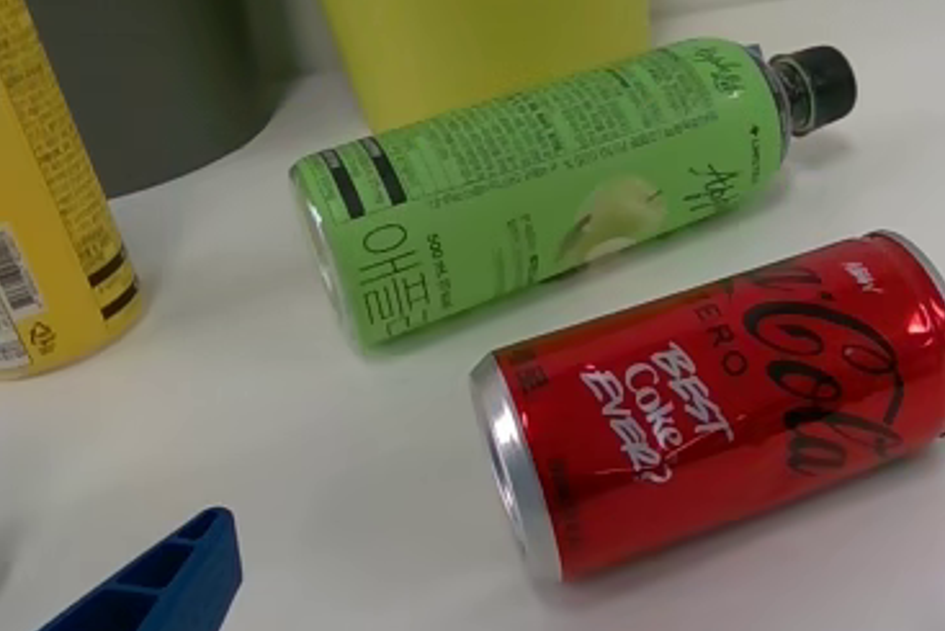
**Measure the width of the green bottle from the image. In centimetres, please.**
To grasp the green bottle, the gripper must open about 6.1 centimetres.

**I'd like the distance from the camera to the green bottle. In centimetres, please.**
The camera is separated from the green bottle by 32.0 centimetres.

